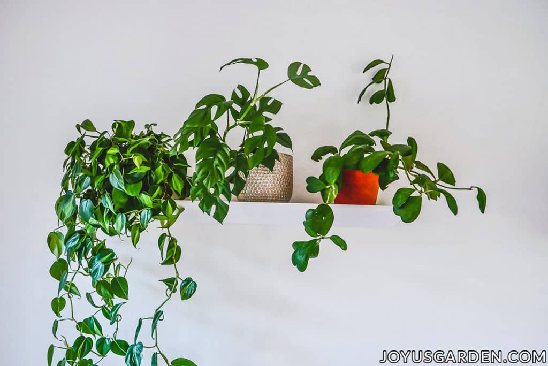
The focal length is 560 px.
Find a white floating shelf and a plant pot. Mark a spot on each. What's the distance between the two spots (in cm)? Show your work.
White floating shelf: at (292, 213), depth ≈ 144.7 cm
Plant pot: at (270, 182), depth ≈ 148.2 cm
Gap in the image plane ≈ 10.0 cm
Depth gap = 148.2 - 144.7 = 3.5 cm
Straight-line distance = sqrt(gap in the image plane^2 + depth gap^2) = sqrt(10.0^2 + 3.5^2) = 10.6 cm
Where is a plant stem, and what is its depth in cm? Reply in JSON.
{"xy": [385, 92], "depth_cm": 169.7}
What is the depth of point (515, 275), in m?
1.66
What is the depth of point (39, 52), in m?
1.87
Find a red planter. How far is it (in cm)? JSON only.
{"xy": [358, 188], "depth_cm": 144.5}
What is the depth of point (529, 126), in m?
1.70
